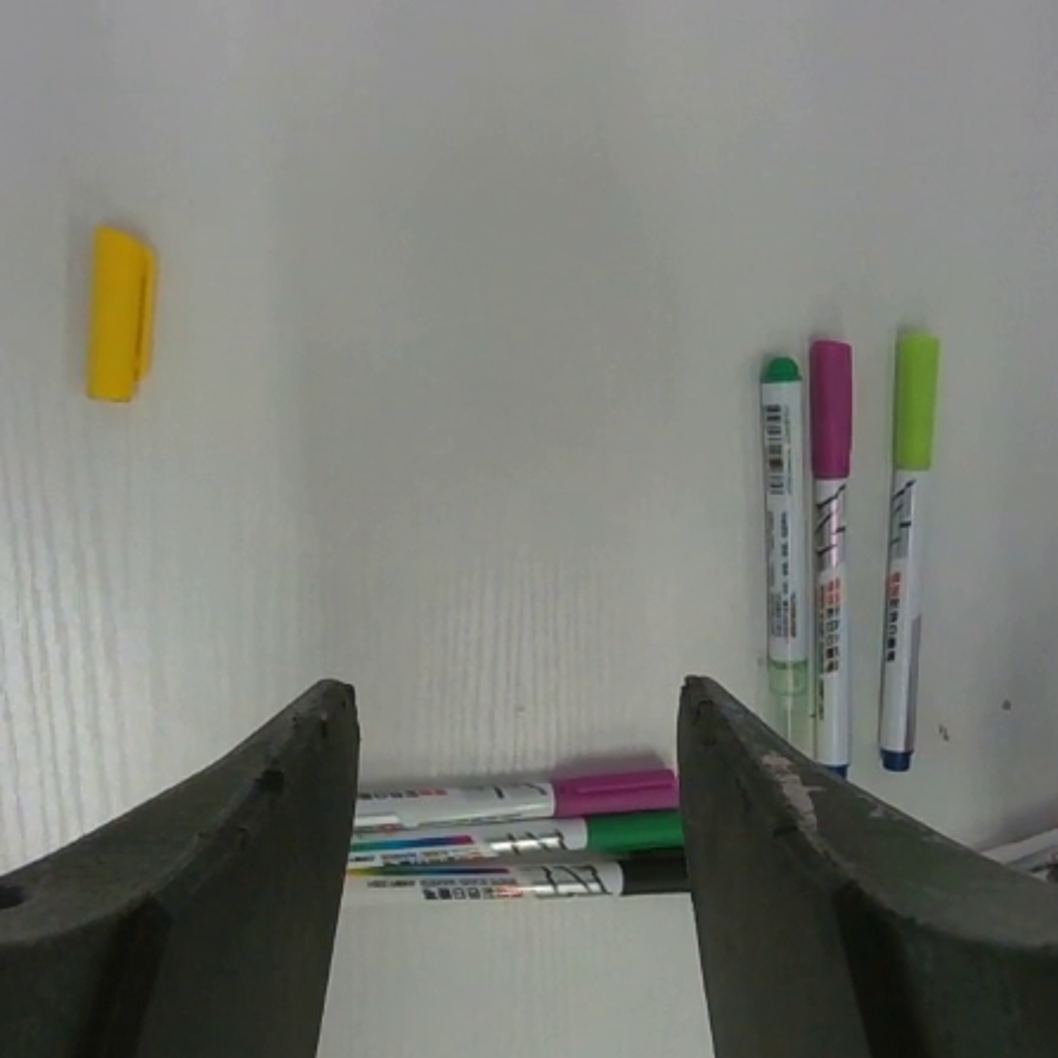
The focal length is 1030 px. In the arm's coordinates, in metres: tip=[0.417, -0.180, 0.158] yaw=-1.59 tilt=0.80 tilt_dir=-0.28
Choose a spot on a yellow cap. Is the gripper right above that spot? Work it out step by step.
Yellow cap: pixel (124, 259)
Spot straight below the gripper: (385, 582)
Error right in the image: about -0.065 m
Error up in the image: about 0.083 m
Image right, in the arm's axes = (cos(yaw), sin(yaw)) = (cos(-1.59), sin(-1.59)) = (-0.019, -1.000)
Image up, in the arm's axes = (-sin(yaw), cos(yaw)) = (1.000, -0.019)
Move = error right * image right + error up * image up = -0.065 * (-0.019, -1.000) + 0.083 * (1.000, -0.019) = (0.084, 0.063) m
Target = tip + move = (0.417, -0.180) + (0.084, 0.063) = (0.501, -0.117) m
Length of the move = sqrt(0.084^2 + 0.063^2) = 0.105 m
Lined up (within 0.02 m)? 0.105 >= 0.02, so no
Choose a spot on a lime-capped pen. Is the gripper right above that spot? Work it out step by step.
Lime-capped pen: pixel (919, 344)
Spot straight below the gripper: (385, 582)
Error right in the image: about 0.164 m
Error up in the image: about 0.069 m
Image right, in the arm's axes = (cos(yaw), sin(yaw)) = (cos(-1.59), sin(-1.59)) = (-0.019, -1.000)
Image up, in the arm's axes = (-sin(yaw), cos(yaw)) = (1.000, -0.019)
Move = error right * image right + error up * image up = 0.164 * (-0.019, -1.000) + 0.069 * (1.000, -0.019) = (0.066, -0.165) m
Target = tip + move = (0.417, -0.180) + (0.066, -0.165) = (0.483, -0.345) m
Length of the move = sqrt(0.066^2 + (-0.165)^2) = 0.178 m
Lined up (within 0.02 m)? 0.178 >= 0.02, so no
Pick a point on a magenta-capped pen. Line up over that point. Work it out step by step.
Magenta-capped pen: pixel (640, 791)
Spot straight below the gripper: (385, 582)
Error right in the image: about 0.075 m
Error up in the image: about -0.067 m
Image right, in the arm's axes = (cos(yaw), sin(yaw)) = (cos(-1.59), sin(-1.59)) = (-0.019, -1.000)
Image up, in the arm's axes = (-sin(yaw), cos(yaw)) = (1.000, -0.019)
Move = error right * image right + error up * image up = 0.075 * (-0.019, -1.000) + (-0.067) * (1.000, -0.019) = (-0.068, -0.074) m
Target = tip + move = (0.417, -0.180) + (-0.068, -0.074) = (0.349, -0.254) m
Length of the move = sqrt((-0.068)^2 + (-0.074)^2) = 0.100 m
Lined up before the move (within 0.02 m)? 0.100 >= 0.02, so no
